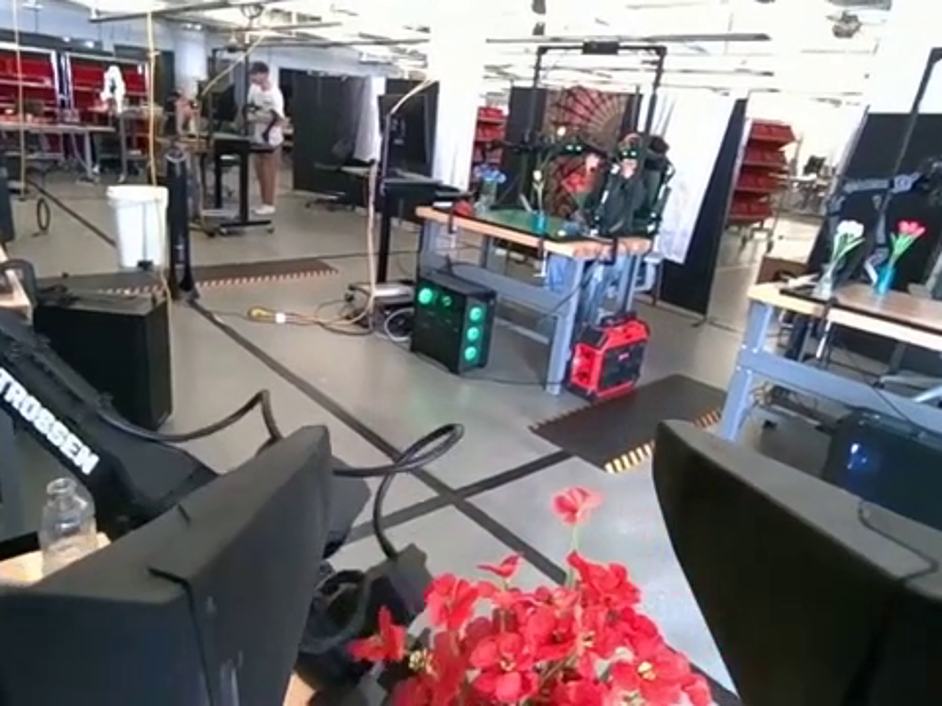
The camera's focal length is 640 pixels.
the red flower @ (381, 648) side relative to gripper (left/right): Left.
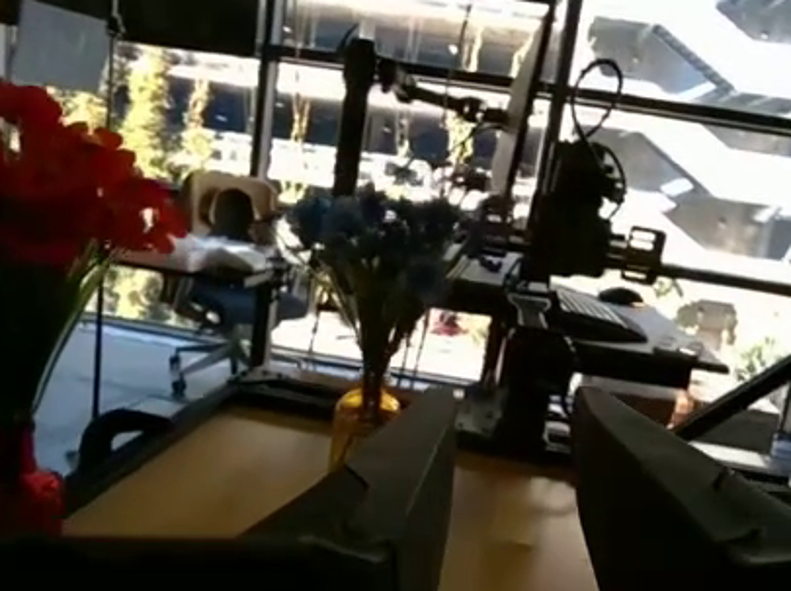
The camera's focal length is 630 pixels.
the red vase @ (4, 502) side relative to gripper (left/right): Left.
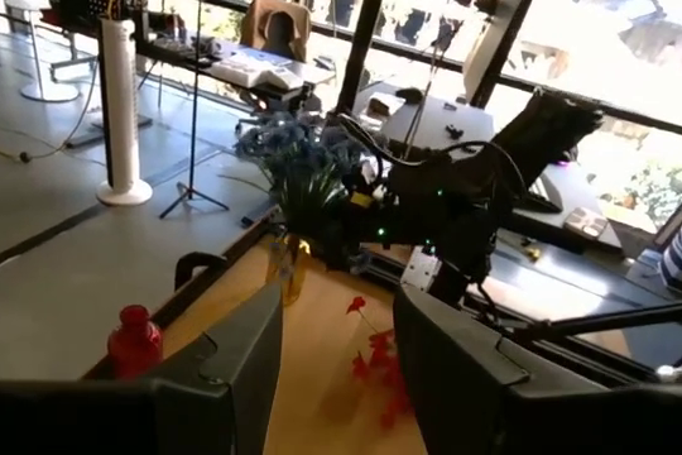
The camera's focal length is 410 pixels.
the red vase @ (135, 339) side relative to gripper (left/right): Left.
